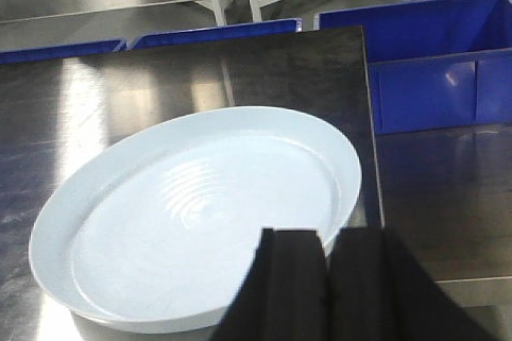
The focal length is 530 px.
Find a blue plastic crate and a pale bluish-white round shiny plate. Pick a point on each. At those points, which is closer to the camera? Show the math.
Blue plastic crate: at (456, 61), depth ~ 104.3 cm
Pale bluish-white round shiny plate: at (144, 241), depth ~ 30.8 cm
Depths: 30.8 < 104.3
Closer to the camera: pale bluish-white round shiny plate
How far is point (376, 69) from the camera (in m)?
1.055
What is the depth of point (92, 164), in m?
0.349
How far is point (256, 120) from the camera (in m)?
0.379
